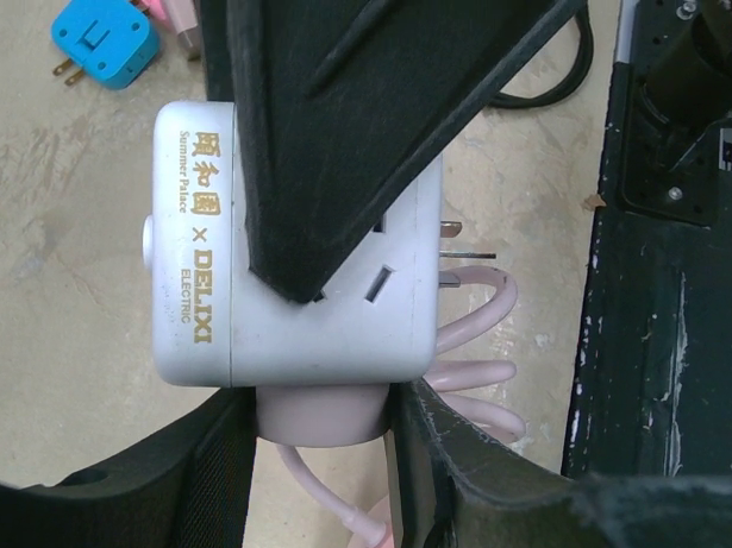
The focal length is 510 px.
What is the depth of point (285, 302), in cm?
9.9
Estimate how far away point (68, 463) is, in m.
0.291
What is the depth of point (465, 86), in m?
0.082
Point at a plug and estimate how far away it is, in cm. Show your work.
Pixel: (102, 30)
Edges: (56, 44), (158, 44)
Size in the image = 158 − 56 = 102 px
Physical size ≈ 7.2 cm
Depth = focal length × physical size / size in the image = 510 × 7.2 / 102 = 36.0 cm
